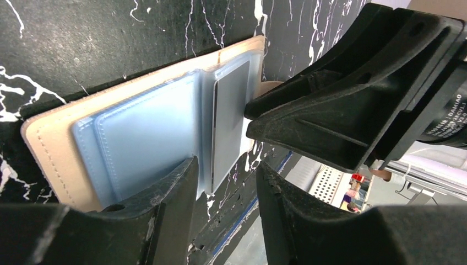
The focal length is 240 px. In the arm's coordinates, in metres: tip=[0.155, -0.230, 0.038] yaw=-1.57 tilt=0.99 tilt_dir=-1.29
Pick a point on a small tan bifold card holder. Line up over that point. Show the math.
Small tan bifold card holder: pixel (45, 132)
Going straight down, the gripper lands at: (205, 153)
Error right in the picture: about -0.071 m
Error up in the picture: about 0.057 m
Picture right, in the arm's axes = (cos(yaw), sin(yaw)) = (cos(-1.57), sin(-1.57)) = (0.001, -1.000)
Picture up, in the arm's axes = (-sin(yaw), cos(yaw)) = (1.000, 0.001)
Move = error right * picture right + error up * picture up = -0.071 * (0.001, -1.000) + 0.057 * (1.000, 0.001) = (0.057, 0.071) m
Goal = tip + move = (0.155, -0.230) + (0.057, 0.071) = (0.212, -0.159) m
Length of the move = sqrt(0.057^2 + 0.071^2) = 0.091 m
Lined up to begin with (within 0.02 m)? 0.091 >= 0.02, so no
